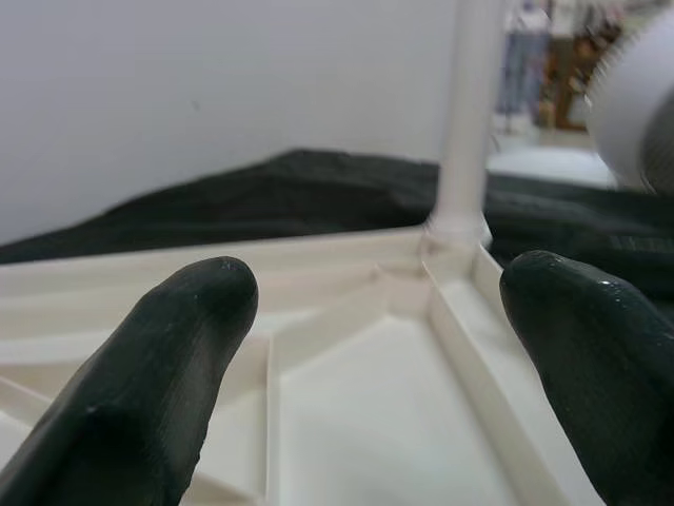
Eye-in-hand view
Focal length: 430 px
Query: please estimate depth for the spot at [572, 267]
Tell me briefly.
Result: The camera sees the spot at [572, 267] at a depth of 83 millimeters.
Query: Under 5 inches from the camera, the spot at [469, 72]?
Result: No
